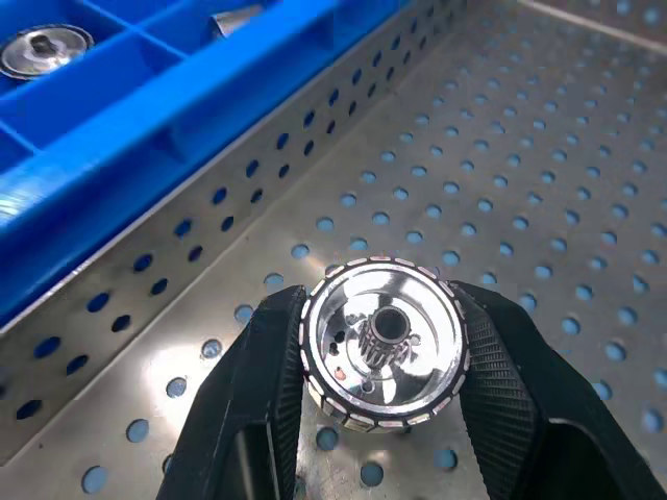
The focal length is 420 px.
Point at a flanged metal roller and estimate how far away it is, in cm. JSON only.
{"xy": [381, 343], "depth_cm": 8.2}
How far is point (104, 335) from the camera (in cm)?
13.0
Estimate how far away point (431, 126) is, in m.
0.210
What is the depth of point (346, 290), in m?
0.095
